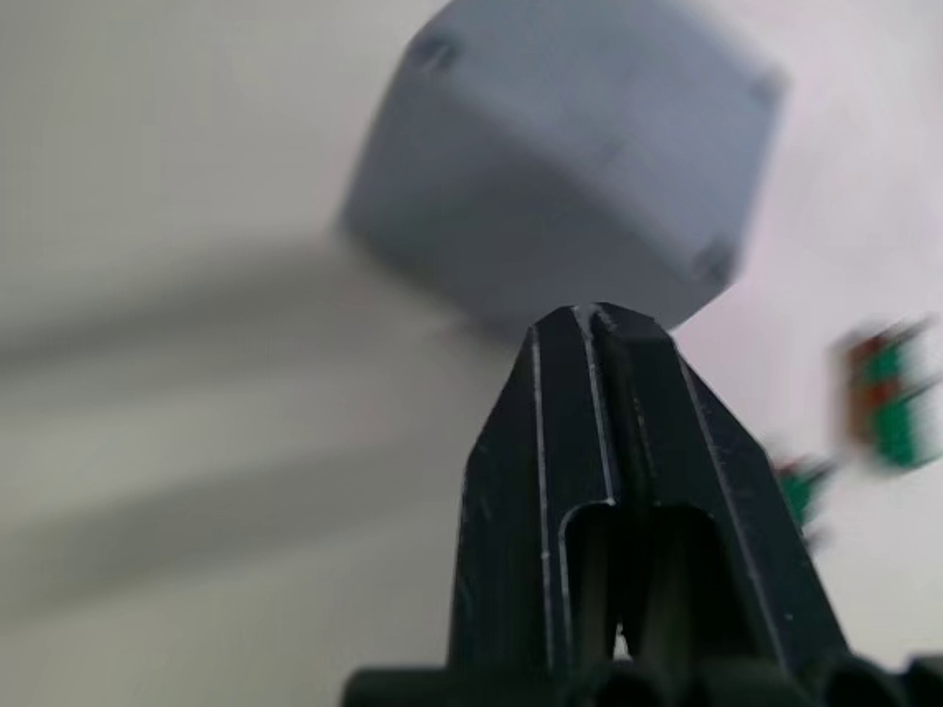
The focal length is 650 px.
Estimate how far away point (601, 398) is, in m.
0.071
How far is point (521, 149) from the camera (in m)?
0.111
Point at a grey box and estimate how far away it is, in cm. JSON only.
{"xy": [567, 146], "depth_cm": 11.1}
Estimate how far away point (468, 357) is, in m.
0.143
